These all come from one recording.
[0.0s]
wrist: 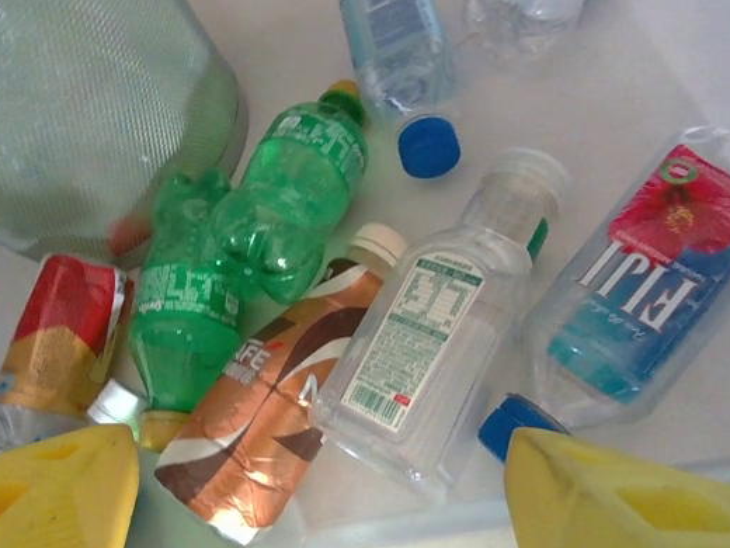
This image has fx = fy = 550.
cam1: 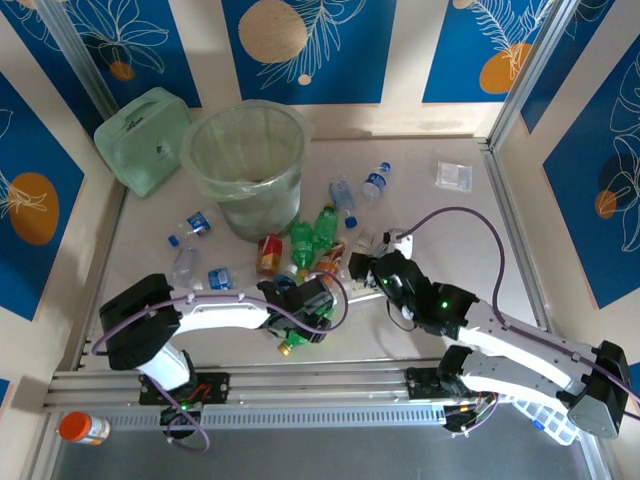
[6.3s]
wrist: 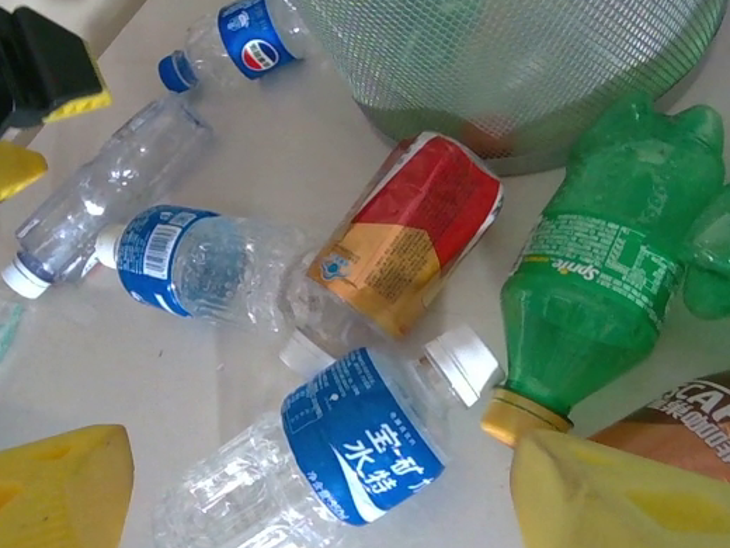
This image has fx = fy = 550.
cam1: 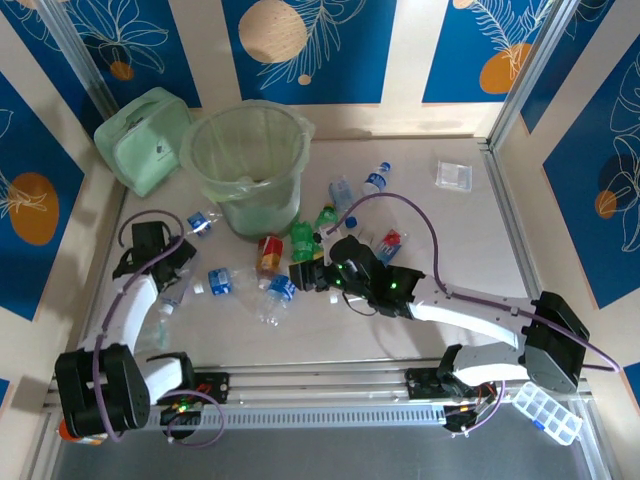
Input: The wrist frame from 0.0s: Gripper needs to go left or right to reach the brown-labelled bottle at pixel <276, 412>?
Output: left
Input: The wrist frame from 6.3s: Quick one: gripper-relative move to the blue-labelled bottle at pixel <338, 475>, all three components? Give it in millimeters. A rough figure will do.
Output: 7 right, 96 down and 81 forward
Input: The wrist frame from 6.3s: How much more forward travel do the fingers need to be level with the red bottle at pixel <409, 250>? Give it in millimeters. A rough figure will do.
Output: 155
